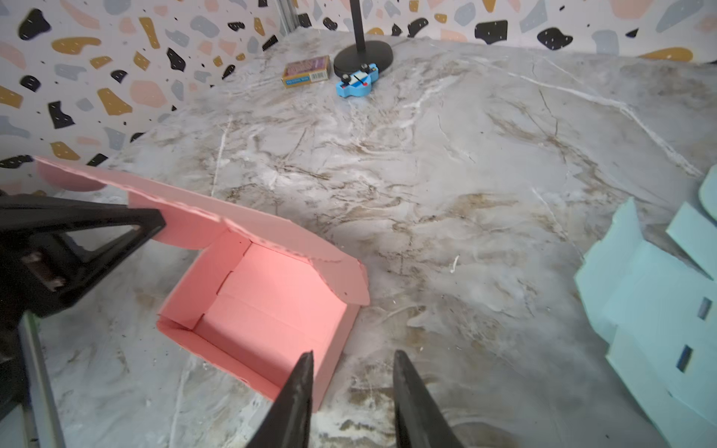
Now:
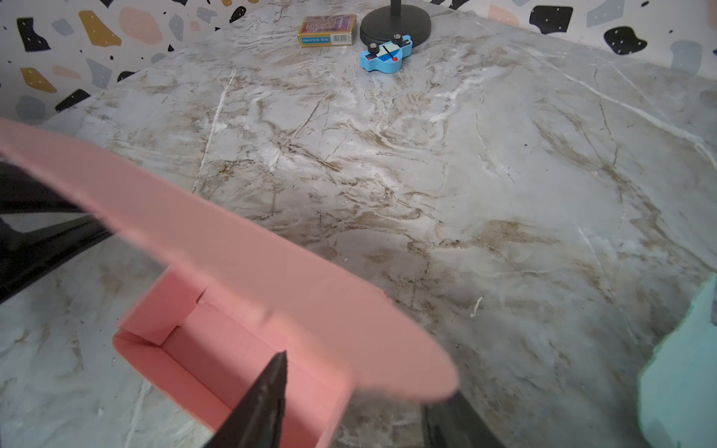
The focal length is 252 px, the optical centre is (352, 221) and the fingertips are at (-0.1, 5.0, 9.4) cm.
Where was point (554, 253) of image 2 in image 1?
[514, 211]
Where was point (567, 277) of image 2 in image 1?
[526, 228]
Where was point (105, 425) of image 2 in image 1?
[153, 412]
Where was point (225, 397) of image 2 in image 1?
[253, 366]
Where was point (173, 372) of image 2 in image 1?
[208, 347]
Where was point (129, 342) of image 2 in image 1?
[169, 326]
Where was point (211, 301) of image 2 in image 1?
[228, 292]
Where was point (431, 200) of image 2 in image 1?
[408, 188]
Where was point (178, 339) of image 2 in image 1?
[205, 325]
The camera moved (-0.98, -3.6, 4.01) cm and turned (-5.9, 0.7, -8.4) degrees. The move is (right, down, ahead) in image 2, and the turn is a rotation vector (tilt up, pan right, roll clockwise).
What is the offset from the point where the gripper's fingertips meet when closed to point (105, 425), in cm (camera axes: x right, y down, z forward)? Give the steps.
Match in image 1: (153, 412)
Lens distortion: small
With the camera's turn undone = (153, 412) rotated by (5.9, -0.7, 8.4) degrees = (138, 347)
Disparity in y = 347 - 425 = -78 px
Pixels from centre = 347 - 221 = 126 px
Depth = (focal length · move down - pixels from centre · move ahead) / disparity = (252 · (-3.6) - 126 · 4.01) / (-78) = (-907.2 - 505.26) / (-78) = -1412.46 / (-78) = 18.1 cm
Right of the camera ≈ -17.8 cm
Down from the camera ≈ 13.8 cm
From the fingertips = (right, down, depth) - fingertips = (-17.8, 13.8, 18.1) - (-0.1, 5.0, 9.4) = (-17.7, 8.8, 8.7) cm
Between the fingers? no
